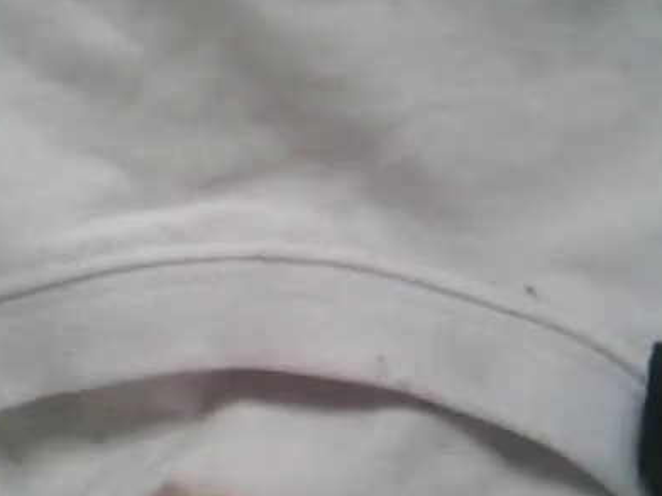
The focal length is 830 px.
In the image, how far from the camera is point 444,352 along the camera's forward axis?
0.449 ft

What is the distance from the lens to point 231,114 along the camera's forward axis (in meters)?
0.13

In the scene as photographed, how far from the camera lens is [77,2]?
5.15 inches

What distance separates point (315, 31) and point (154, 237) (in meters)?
0.04

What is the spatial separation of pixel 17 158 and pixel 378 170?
2.32 inches

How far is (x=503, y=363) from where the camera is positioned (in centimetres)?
13.7

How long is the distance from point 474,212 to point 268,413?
0.158 ft

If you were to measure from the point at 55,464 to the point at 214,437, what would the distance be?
0.03 meters

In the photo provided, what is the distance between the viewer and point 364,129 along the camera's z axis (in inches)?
5.25

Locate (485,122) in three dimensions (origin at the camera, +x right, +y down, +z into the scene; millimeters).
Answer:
(25, -20, 134)

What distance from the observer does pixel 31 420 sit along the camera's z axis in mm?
140

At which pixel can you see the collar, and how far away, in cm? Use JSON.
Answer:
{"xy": [275, 312], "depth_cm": 13.7}

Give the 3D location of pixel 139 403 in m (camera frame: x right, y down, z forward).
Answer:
(-0.032, 0.026, 0.140)

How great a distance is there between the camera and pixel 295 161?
0.14 meters

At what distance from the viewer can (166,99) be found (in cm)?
13.4
